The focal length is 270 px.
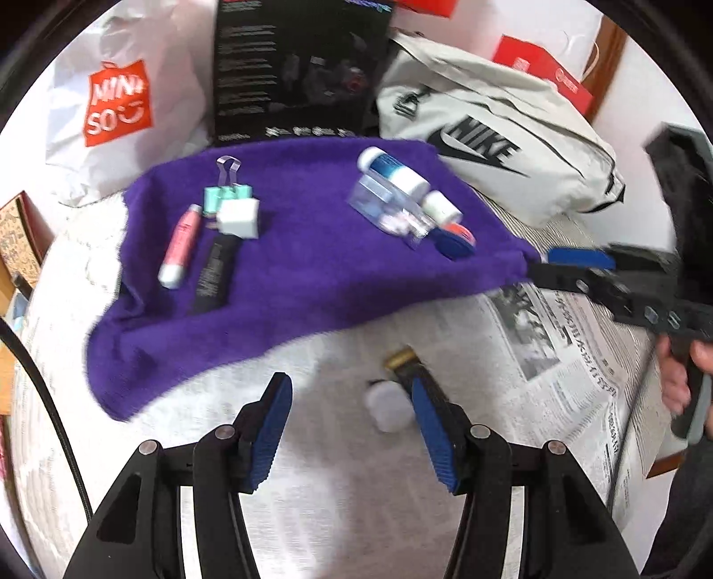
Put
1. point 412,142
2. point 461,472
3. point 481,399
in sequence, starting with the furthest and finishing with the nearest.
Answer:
point 412,142 → point 481,399 → point 461,472

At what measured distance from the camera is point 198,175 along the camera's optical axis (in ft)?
0.738

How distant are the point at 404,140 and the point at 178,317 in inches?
12.66

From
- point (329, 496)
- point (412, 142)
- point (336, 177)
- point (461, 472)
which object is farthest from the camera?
point (412, 142)

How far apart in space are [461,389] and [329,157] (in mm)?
272

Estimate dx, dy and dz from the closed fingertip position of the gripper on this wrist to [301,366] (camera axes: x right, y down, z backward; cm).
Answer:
(-3.2, 0.1, -3.8)

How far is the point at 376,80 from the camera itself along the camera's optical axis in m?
0.273

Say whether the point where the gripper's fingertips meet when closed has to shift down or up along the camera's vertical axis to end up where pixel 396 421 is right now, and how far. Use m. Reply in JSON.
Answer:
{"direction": "down", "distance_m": 0.031}

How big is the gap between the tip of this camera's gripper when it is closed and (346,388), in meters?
0.039

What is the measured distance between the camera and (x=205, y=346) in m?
0.139

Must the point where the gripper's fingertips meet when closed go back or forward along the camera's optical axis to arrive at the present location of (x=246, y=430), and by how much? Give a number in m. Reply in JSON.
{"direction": "back", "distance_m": 0.055}

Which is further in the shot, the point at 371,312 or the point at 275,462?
the point at 371,312

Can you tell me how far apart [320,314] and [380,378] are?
5.7 centimetres

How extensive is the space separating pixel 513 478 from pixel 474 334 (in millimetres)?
155

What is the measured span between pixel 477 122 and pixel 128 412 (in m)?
0.455

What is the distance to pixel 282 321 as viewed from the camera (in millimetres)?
153

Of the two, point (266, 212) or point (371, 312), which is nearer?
point (371, 312)

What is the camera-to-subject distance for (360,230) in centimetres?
23.7

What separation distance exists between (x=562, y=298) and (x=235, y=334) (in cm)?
33.0

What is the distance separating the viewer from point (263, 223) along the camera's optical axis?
222 millimetres

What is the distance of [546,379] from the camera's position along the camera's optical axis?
193 millimetres

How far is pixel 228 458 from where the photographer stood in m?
0.066

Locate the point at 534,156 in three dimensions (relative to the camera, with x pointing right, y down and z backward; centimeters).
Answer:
(23.3, -19.5, -25.2)

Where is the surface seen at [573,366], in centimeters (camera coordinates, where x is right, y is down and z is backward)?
(22.4, 5.8, -20.6)

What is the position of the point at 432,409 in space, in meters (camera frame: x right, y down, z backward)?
(0.029, 0.036, -0.090)

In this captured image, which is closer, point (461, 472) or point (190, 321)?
point (461, 472)

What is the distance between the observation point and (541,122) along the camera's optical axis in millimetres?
233
